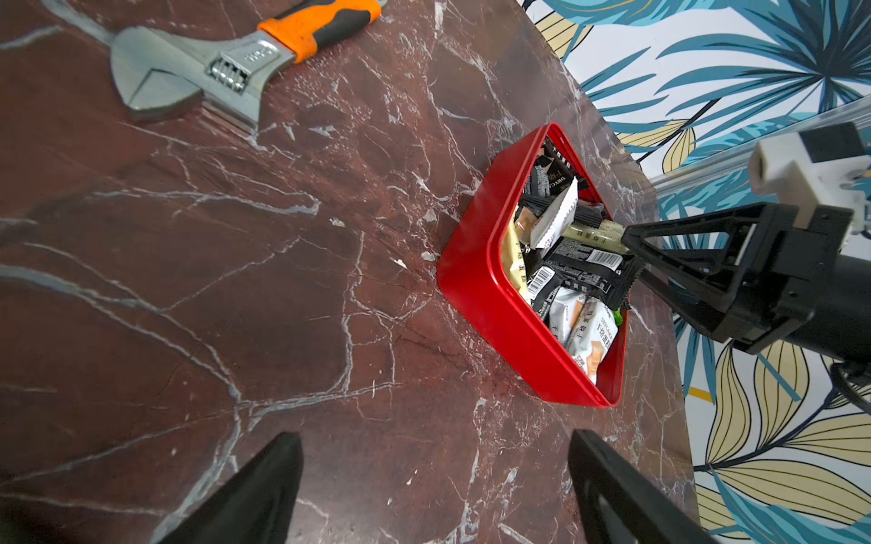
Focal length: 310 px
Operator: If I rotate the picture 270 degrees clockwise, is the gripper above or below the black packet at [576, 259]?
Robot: below
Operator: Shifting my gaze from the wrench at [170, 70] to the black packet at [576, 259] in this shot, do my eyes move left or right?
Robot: right
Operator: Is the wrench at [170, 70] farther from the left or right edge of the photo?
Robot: right
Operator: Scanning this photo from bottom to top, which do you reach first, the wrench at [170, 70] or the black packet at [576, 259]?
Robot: the black packet
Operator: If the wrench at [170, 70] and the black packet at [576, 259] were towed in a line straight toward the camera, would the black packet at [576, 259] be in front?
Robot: no
